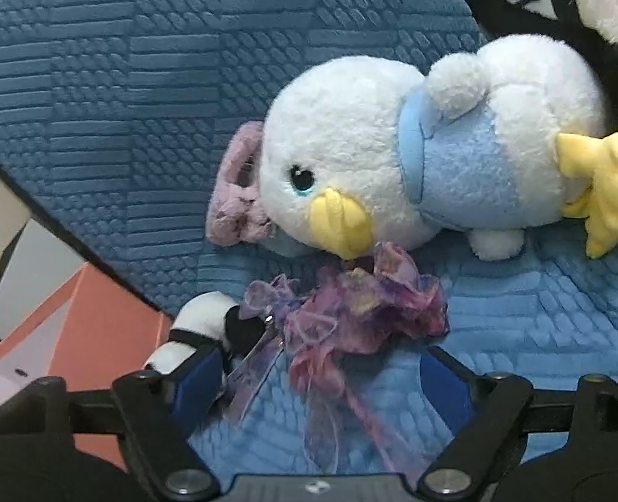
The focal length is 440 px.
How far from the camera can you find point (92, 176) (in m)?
0.290

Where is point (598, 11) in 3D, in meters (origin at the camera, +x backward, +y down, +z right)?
(-0.142, -0.106, 0.126)

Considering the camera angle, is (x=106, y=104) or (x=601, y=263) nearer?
(x=601, y=263)

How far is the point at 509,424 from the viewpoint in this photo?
0.234ft

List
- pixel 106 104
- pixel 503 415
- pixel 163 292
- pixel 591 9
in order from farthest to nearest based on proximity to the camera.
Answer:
pixel 163 292
pixel 106 104
pixel 591 9
pixel 503 415

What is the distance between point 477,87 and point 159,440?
6.64 inches

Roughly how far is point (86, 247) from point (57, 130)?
9.7 cm

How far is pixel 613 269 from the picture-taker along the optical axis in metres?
0.168

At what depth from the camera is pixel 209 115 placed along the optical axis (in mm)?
287

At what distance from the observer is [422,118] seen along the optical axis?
18.4 centimetres

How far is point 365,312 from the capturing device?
7.93 inches

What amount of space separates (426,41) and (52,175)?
0.915 ft

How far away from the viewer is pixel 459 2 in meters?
0.250

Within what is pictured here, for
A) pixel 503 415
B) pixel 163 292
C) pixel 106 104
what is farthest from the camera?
pixel 163 292

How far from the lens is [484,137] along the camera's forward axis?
173 mm

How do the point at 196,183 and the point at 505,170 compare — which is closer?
the point at 505,170

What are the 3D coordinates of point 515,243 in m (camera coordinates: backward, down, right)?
(-0.204, -0.004, 0.103)

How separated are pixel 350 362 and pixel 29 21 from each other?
0.306m

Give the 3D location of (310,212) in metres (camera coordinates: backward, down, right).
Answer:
(-0.213, -0.019, 0.001)

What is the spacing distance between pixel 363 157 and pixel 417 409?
0.393ft

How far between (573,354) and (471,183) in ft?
0.286

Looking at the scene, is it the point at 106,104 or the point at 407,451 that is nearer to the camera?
the point at 407,451

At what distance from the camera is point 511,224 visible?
7.65 inches
